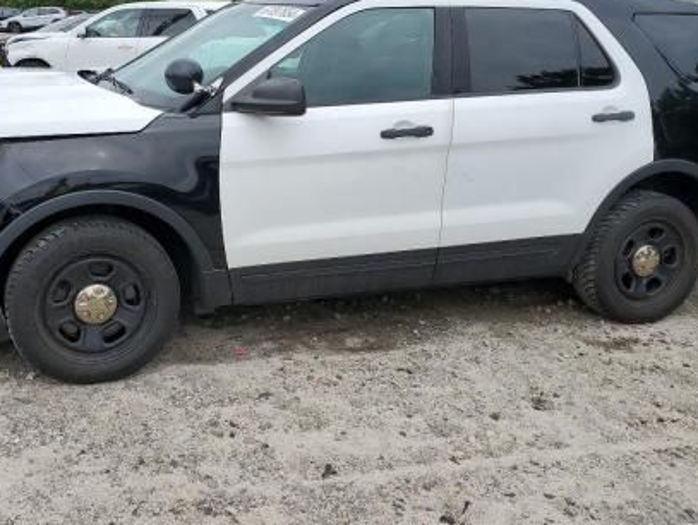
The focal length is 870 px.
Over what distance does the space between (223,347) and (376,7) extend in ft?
6.00

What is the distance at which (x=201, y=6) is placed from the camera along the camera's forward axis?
1312 cm

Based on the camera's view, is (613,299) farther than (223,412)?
Yes

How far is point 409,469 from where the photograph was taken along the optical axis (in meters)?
3.41

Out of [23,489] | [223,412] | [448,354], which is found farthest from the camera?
[448,354]

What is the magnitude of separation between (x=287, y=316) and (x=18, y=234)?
65.7 inches

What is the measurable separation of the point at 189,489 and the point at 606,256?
2.66 m

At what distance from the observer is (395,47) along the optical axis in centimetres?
417

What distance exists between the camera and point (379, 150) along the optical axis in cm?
408

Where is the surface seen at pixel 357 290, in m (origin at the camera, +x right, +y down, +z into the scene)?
(0.04, 0.14, 4.31)

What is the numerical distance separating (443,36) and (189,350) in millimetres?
1992

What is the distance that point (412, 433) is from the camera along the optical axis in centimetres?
367

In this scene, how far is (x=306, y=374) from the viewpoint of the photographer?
4.13 meters

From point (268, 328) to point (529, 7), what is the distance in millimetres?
2145

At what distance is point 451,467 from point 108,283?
5.41 ft

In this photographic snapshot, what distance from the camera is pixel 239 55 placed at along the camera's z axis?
4030 millimetres

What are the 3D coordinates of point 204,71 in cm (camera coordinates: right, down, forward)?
(-69, -92, 411)

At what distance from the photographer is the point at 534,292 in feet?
17.8

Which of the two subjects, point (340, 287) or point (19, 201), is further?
point (340, 287)

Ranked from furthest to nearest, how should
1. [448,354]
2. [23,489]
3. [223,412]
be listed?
1. [448,354]
2. [223,412]
3. [23,489]

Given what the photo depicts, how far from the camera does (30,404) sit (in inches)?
145

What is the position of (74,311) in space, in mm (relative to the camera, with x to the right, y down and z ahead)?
(-1204, 216, 3758)
